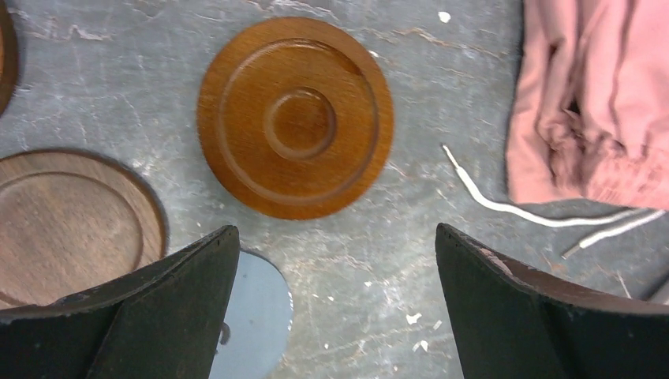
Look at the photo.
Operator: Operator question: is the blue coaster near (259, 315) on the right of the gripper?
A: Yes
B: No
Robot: B
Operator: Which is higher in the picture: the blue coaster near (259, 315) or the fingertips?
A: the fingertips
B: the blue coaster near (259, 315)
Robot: A
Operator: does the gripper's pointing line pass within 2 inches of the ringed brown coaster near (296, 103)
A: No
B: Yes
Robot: B
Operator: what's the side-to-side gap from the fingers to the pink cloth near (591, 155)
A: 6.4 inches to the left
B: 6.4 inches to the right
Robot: B
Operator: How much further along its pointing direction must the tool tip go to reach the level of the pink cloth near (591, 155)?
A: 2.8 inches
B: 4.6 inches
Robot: A
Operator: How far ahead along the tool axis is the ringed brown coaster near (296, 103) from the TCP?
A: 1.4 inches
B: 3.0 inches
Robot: B
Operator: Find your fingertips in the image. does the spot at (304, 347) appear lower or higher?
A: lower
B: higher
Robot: A
